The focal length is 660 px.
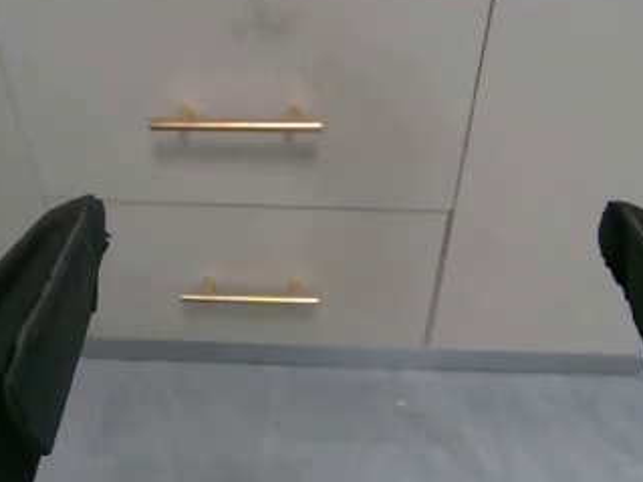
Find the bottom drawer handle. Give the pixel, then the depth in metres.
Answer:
(248, 295), 0.752 metres

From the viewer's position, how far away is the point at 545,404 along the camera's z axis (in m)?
0.798

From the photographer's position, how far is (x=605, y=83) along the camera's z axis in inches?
21.53

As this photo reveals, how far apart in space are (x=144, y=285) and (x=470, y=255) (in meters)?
0.364

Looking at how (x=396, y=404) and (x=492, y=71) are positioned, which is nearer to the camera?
(x=492, y=71)

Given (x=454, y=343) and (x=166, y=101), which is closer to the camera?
(x=166, y=101)

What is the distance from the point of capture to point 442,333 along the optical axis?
2.650 ft

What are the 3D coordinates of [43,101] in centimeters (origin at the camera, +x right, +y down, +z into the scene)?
(-24.3, -12.2, 56.6)

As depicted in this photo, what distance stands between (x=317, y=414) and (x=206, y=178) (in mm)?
334

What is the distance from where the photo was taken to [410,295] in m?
0.751

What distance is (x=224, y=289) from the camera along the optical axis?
2.452 ft

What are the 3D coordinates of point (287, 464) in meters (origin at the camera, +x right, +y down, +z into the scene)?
(-0.041, 0.256, 0.755)

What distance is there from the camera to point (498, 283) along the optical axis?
0.733m

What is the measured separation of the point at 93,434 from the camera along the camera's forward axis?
0.783 metres

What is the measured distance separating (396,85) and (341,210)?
0.151m

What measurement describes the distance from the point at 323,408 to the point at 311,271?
0.188 m

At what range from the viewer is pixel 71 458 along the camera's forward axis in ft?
2.507
